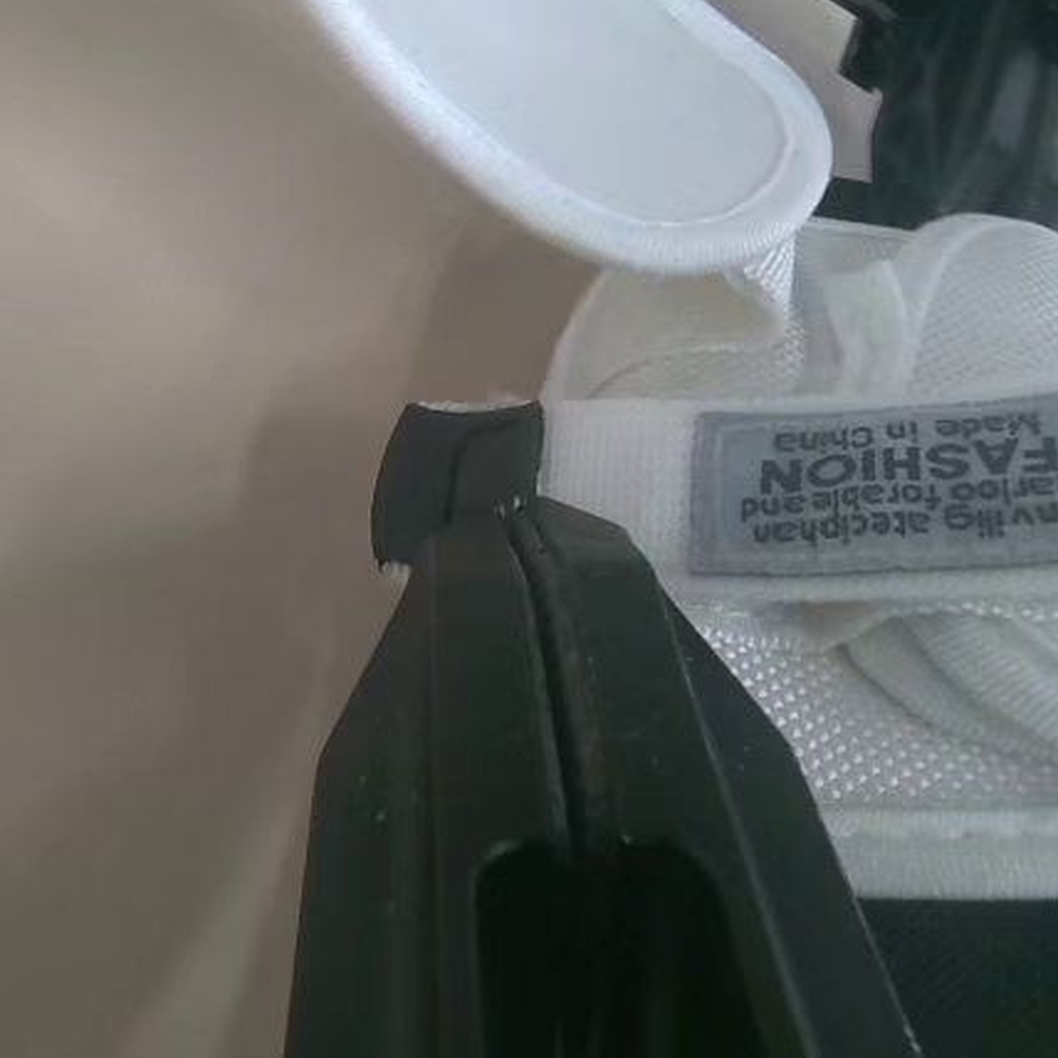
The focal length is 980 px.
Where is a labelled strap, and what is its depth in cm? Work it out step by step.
Location: (923, 488)
Endpoints: (878, 399), (891, 599)
Apparent size = sqrt((891 - 878)^2 + (599 - 399)^2) = 200 px
Actual size: about 1.8 cm
Distance from the camera = focal length * actual size / apparent size = 980 * 1.8 / 200 = 8.8 cm
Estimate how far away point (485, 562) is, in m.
0.07
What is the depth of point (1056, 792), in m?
0.08
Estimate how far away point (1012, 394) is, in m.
0.09
